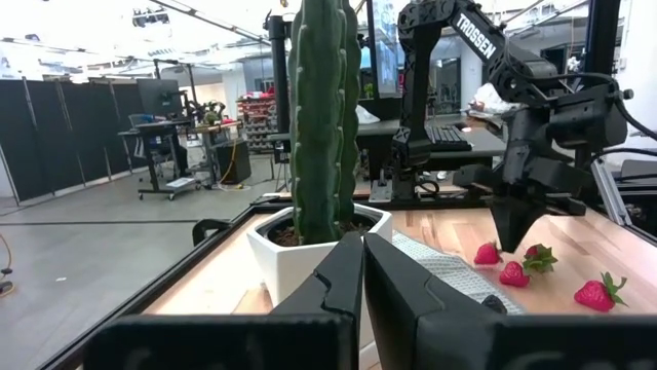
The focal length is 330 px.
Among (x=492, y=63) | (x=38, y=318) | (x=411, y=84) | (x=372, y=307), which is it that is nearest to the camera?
(x=372, y=307)

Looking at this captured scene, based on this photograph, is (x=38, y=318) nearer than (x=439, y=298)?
No

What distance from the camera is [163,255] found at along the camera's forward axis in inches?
102.57

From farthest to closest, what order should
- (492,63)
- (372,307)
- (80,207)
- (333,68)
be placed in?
1. (80,207)
2. (492,63)
3. (333,68)
4. (372,307)

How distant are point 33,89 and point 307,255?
219.36 inches

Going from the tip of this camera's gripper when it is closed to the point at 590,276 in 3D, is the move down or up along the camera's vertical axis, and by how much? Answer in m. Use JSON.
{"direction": "down", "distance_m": 0.103}

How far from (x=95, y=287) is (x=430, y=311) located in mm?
2800

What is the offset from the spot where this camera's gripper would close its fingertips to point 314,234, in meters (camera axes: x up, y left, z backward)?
(-0.026, 0.027, -0.217)

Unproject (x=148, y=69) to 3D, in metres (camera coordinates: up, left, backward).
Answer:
(1.881, 2.893, -5.207)

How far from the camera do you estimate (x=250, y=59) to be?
5.243 metres

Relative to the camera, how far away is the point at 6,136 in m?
3.983

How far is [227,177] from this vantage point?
4.536m

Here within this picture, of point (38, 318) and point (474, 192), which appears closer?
point (474, 192)

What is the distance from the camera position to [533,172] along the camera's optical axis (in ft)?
1.417

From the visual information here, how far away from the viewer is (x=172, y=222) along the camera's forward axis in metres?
3.291

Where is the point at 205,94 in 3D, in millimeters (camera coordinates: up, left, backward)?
(1550, 2063, -5437)

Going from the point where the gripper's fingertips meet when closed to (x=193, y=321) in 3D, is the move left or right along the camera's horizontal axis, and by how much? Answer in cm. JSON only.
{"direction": "left", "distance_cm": 2.5}

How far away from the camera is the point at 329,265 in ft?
0.258

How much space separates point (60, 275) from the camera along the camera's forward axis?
2.441 m

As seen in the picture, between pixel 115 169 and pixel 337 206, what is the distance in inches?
231.96

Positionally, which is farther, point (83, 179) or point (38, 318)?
point (83, 179)

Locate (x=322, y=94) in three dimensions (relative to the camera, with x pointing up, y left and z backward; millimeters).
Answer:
(84, 8, -297)

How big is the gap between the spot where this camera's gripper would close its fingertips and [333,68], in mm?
223

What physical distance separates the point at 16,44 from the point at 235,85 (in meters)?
2.807

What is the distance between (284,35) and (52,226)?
12.375 feet

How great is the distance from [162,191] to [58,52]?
2.726 m

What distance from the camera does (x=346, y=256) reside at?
85 millimetres
